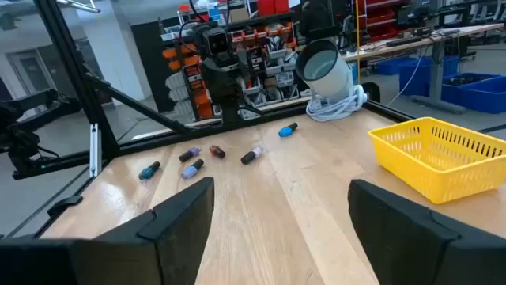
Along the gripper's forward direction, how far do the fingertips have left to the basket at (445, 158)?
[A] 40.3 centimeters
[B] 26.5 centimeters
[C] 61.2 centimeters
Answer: [B] 26.5 centimeters
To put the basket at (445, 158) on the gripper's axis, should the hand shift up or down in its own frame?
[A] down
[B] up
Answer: [A] down
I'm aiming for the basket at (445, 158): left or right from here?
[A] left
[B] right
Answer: [B] right
